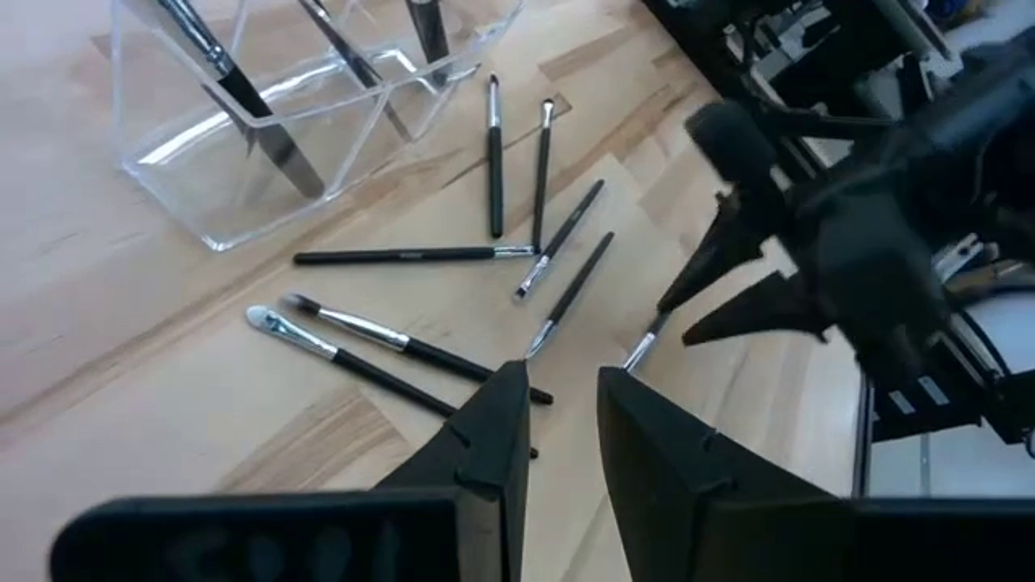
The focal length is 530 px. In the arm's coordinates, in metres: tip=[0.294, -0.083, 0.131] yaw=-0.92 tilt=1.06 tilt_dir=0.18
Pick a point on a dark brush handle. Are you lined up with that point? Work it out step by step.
Dark brush handle: pixel (422, 350)
Going straight down, the gripper lands at: (335, 486)
Gap right in the image ≈ 0.027 m
Gap up in the image ≈ 0.061 m
Image right, in the arm's axes = (cos(yaw), sin(yaw)) = (cos(-0.92), sin(-0.92)) = (0.606, -0.796)
Image up, in the arm's axes = (-sin(yaw), cos(yaw)) = (0.796, 0.606)
Move = gap right × image right + gap up × image up = 0.027 × (0.606, -0.796) + 0.061 × (0.796, 0.606) = (0.065, 0.015) m
Goal = tip + move = (0.294, -0.083) + (0.065, 0.015) = (0.359, -0.068) m
Length of the move = √(0.065² + 0.015²) = 0.067 m
Lined up (within 0.02 m)? 0.067 ≥ 0.02, so no
